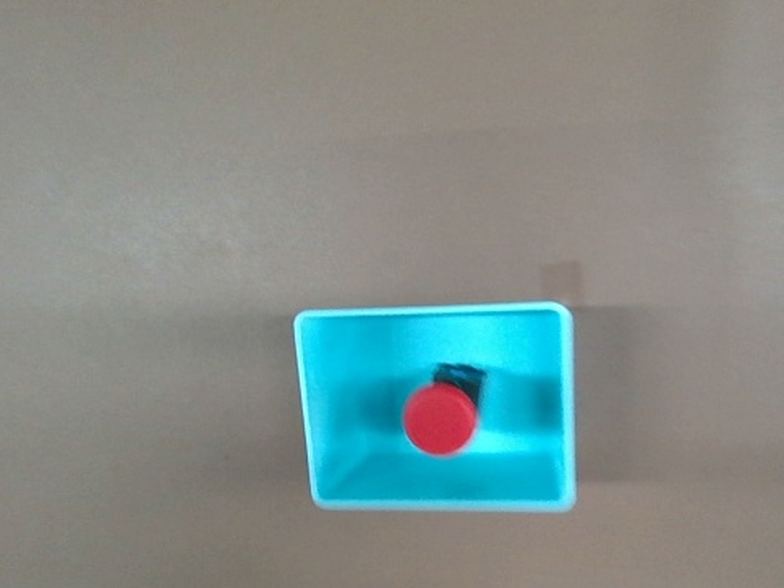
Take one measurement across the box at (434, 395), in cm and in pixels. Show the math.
Actual size ≈ 12.4 cm
Edge pixels: (432, 307), (437, 510)
Size in the image = √((437 - 432)² + (510 - 307)²) = 203 px
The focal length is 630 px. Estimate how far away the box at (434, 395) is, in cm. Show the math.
Distance from the camera = focal length · actual size / size in the image = 630 · 12.4 / 203 = 38.5 cm
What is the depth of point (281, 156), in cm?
38.5
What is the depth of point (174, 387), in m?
0.424
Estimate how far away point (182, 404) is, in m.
0.426
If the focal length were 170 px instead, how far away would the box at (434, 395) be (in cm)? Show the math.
Distance from the camera = focal length · actual size / size in the image = 170 · 12.4 / 203 = 10.4 cm
